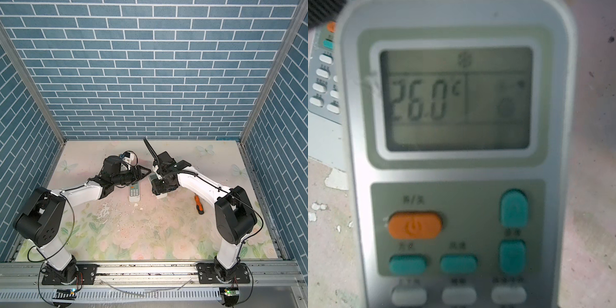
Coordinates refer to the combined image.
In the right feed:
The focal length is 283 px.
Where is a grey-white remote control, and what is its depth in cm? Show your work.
Position in the image: (458, 166)
Edges: (352, 194), (565, 194)
Apparent size = 565 - 352 = 213 px
Actual size ≈ 5.1 cm
Distance = focal length × actual size / apparent size = 283 × 5.1 / 213 = 6.8 cm
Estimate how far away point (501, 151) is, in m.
0.066
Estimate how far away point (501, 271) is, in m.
0.072
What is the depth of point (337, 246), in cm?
22.0
